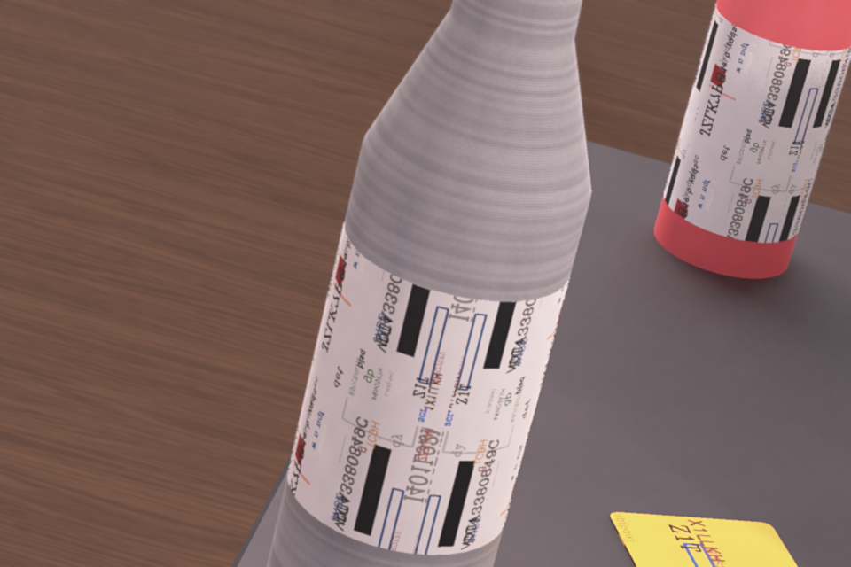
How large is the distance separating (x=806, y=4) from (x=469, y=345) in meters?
0.336

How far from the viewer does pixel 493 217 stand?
711mm

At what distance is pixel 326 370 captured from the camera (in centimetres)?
74.7

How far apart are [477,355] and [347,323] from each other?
0.116 feet

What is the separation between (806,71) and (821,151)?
0.041 metres

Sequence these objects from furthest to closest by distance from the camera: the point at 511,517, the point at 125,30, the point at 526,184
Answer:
the point at 125,30
the point at 511,517
the point at 526,184

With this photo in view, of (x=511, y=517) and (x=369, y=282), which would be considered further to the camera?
(x=511, y=517)

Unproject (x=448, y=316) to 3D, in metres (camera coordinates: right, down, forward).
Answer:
(0.006, 0.008, 0.722)

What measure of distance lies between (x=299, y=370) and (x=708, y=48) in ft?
6.354

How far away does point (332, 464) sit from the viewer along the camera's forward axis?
2.458ft

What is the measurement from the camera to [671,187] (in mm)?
1068

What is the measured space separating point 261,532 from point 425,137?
0.530ft

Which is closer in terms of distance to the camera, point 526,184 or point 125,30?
point 526,184

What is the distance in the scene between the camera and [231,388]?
9.497ft

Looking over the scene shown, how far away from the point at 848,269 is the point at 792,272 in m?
0.027

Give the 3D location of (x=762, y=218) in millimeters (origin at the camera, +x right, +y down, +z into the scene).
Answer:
(123, -24, 1053)

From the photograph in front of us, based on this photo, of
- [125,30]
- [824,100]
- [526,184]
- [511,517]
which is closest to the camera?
[526,184]

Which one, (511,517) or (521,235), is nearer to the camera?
(521,235)

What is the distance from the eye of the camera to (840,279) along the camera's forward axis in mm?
1082

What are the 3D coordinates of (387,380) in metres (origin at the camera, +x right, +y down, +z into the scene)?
(-0.010, 0.025, 0.732)

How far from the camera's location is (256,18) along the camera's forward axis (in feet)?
12.646

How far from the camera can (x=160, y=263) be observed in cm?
311.7

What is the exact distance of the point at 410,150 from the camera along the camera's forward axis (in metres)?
0.715
